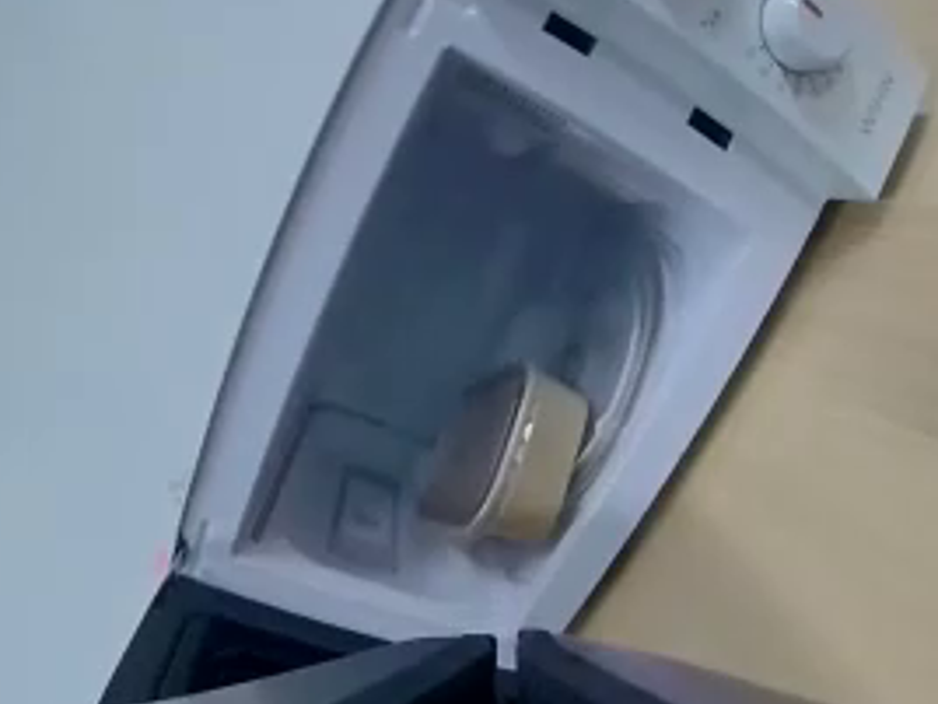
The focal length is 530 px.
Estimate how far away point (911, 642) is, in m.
0.151
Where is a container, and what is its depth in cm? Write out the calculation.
Position in the image: (523, 450)
Edge pixels: (476, 545), (535, 369)
Size in the image = sqrt((535 - 476)^2 + (545 - 369)^2) = 186 px
Actual size: about 10.7 cm
Distance = focal length * actual size / size in the image = 530 * 10.7 / 186 = 30.5 cm
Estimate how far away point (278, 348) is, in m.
0.227
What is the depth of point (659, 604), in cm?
27.5
